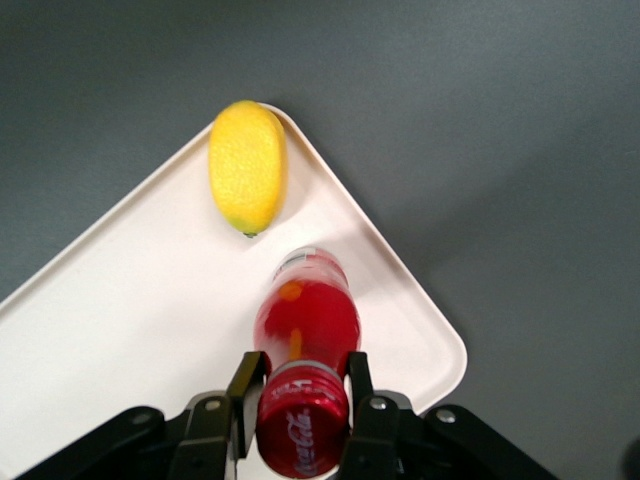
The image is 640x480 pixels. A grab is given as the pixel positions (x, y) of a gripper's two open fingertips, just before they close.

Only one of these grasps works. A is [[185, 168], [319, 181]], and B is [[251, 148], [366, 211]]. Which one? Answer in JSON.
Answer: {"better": "A", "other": "finger_hits_object"}

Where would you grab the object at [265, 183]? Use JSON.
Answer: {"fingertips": [[200, 170], [304, 173]]}

